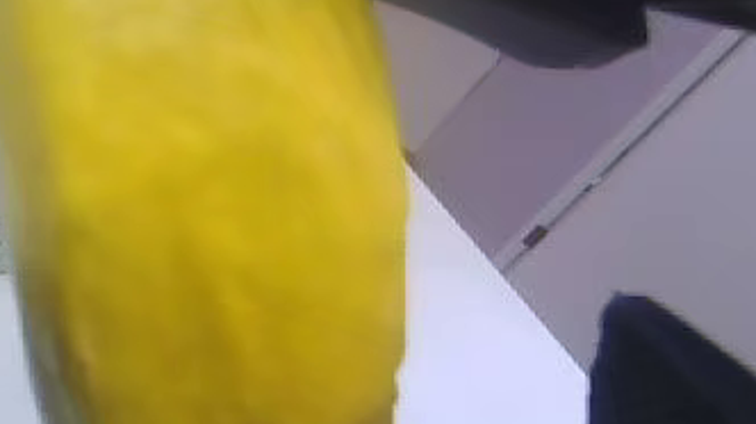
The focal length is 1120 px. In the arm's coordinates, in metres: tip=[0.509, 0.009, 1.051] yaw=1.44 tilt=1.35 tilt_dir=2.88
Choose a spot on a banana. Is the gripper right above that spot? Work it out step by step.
Banana: at (203, 261)
Where the gripper would land: (268, 379)
Offset right in the picture ≈ -0.022 m
Offset up in the picture ≈ -0.014 m, ignoring height (the point only appears above the landing spot because of the viewpoint)
Picture right, in the arm's axes = (cos(yaw), sin(yaw)) = (cos(1.44), sin(1.44)) = (0.130, 0.991)
Picture up, in the arm's axes = (-sin(yaw), cos(yaw)) = (-0.991, 0.130)
Move = offset right * picture right + offset up * picture up = -0.022 * (0.130, 0.991) + (-0.014) * (-0.991, 0.130) = (0.011, -0.024) m
Target = tip + move = (0.509, 0.009) + (0.011, -0.024) = (0.520, -0.015) m
Distance to move = sqrt(0.011^2 + (-0.024)^2) = 0.026 m
Lined up (within 0.02 m)? 0.026 >= 0.02, so no
